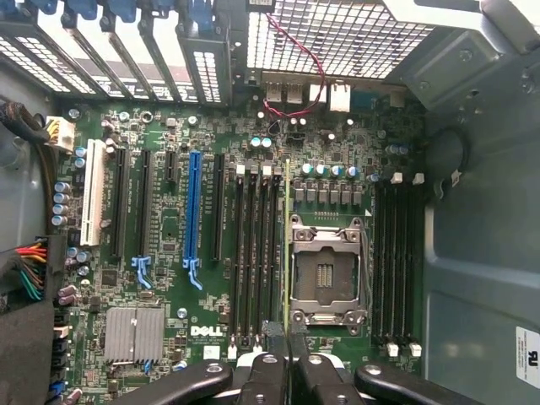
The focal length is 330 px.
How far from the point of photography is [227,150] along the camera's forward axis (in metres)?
0.29

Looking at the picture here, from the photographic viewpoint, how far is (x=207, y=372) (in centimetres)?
8.5

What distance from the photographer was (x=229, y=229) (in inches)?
11.42

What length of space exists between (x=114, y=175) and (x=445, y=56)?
26.6cm

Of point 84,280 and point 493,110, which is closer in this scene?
point 493,110

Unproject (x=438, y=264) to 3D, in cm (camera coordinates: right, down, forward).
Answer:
(14.6, 5.0, 28.5)

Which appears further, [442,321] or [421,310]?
[421,310]

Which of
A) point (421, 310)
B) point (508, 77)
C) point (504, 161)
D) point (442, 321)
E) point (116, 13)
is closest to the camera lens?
point (116, 13)

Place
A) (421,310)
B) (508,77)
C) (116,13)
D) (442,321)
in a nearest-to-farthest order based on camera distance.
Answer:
(116,13) → (508,77) → (442,321) → (421,310)

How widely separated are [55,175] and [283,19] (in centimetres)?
22.2

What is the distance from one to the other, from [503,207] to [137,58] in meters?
0.26

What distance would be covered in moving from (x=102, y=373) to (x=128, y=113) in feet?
0.73

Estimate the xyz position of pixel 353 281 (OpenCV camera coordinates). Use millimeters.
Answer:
(75, 67, 295)

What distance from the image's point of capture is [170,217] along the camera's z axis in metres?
0.29

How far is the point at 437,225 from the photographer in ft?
0.96

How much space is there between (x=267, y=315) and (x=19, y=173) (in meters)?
0.22

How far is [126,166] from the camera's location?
28.0 centimetres

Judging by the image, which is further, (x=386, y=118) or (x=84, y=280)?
(x=386, y=118)

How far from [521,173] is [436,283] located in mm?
119

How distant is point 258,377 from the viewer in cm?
8.7

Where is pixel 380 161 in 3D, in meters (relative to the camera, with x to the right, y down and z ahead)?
(0.103, -0.041, 0.306)

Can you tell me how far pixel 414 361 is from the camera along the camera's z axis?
0.977ft

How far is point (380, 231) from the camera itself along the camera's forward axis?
0.980 ft
